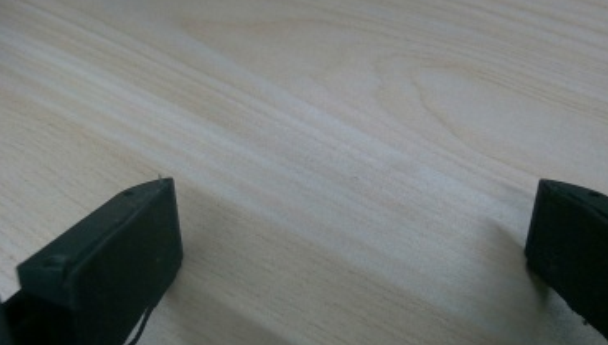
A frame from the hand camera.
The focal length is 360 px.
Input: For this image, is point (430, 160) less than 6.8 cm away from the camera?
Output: no
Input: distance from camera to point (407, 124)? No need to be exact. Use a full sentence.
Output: Point (407, 124) has a depth from the camera of 11 cm.
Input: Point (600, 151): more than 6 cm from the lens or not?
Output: yes
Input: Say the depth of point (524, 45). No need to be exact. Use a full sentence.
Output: Along the camera's viewing axis, point (524, 45) is 13 cm out.
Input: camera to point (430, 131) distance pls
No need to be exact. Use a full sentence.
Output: The picture puts point (430, 131) at a depth of 11 cm.
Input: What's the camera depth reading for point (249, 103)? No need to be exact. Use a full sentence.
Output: The camera is separated from point (249, 103) by 12 cm.
